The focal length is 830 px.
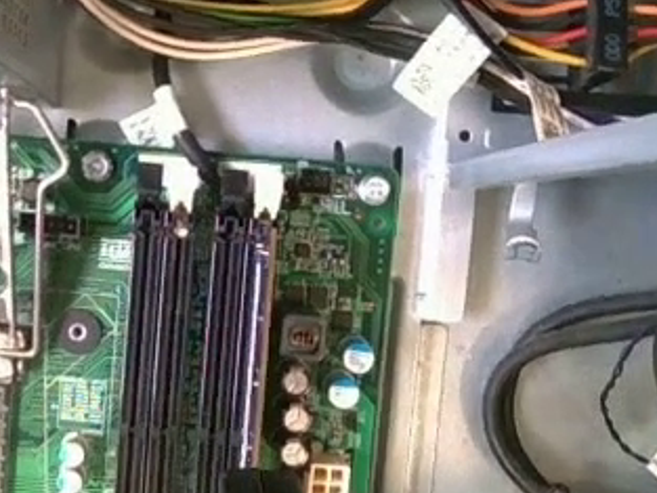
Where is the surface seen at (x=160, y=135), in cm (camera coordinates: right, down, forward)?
(-4.4, -2.9, 21.2)

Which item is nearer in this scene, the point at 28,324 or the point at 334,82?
the point at 28,324

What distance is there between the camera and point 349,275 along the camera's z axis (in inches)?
8.63

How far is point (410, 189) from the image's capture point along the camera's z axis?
0.753 feet

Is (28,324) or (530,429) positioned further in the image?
(530,429)

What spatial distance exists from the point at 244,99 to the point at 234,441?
90 millimetres

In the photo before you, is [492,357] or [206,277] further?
[492,357]

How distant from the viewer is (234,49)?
21.6 cm

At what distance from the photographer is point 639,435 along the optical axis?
24.6 cm

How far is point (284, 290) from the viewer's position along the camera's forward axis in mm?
216

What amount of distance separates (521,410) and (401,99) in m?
0.094

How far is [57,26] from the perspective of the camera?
207 mm

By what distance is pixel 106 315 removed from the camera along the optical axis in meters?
0.210

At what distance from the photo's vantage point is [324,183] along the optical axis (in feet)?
0.703

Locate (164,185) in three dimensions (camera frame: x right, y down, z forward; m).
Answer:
(-0.039, -0.015, 0.195)

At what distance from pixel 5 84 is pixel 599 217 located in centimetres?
16.2

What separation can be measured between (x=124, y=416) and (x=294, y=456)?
4.4 cm

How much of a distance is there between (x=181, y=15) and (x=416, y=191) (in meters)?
0.078

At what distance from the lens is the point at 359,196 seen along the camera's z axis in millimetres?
218

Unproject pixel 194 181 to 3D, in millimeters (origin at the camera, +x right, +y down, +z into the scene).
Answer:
(-32, -15, 195)

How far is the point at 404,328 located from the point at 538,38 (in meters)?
0.081
